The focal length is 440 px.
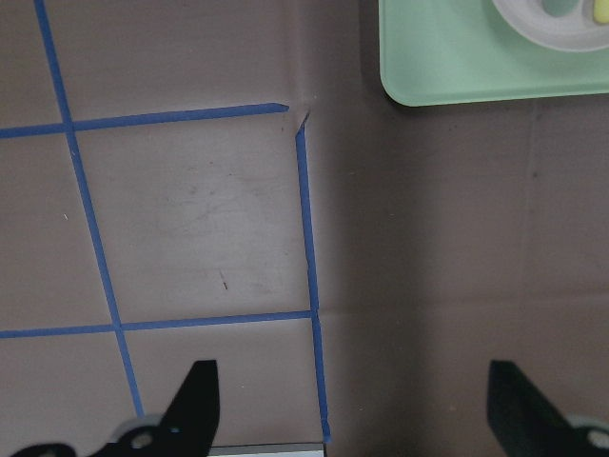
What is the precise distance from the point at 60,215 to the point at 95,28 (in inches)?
8.06

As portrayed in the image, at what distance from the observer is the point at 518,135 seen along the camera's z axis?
18.10 inches

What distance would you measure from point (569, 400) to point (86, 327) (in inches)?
24.03

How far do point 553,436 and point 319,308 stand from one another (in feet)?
1.375

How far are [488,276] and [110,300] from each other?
17.48 inches

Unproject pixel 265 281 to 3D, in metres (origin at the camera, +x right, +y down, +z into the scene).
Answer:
(-0.051, 0.063, 0.513)

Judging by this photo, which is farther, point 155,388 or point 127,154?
point 155,388

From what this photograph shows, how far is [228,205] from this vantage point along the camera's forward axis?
0.486 metres

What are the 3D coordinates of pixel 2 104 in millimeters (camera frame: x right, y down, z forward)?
(-320, -129, 457)

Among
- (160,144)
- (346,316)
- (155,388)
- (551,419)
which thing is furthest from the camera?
(155,388)

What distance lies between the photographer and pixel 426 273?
1.666 feet

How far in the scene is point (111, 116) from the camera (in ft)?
1.509

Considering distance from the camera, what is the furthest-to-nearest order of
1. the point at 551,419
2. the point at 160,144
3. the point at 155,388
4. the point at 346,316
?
the point at 155,388
the point at 346,316
the point at 160,144
the point at 551,419

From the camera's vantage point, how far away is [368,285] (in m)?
0.513

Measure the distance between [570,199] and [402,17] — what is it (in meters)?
0.266

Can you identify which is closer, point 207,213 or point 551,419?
point 551,419

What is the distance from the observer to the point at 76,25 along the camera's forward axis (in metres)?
0.434

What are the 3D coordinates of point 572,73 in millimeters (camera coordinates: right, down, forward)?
(264, -154, 439)

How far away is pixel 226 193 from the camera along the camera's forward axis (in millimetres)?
483

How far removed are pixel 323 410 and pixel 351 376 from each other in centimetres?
6.3

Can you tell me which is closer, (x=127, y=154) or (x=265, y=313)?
(x=127, y=154)

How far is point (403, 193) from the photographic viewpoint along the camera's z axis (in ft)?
1.576

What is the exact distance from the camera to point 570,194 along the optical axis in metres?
0.478
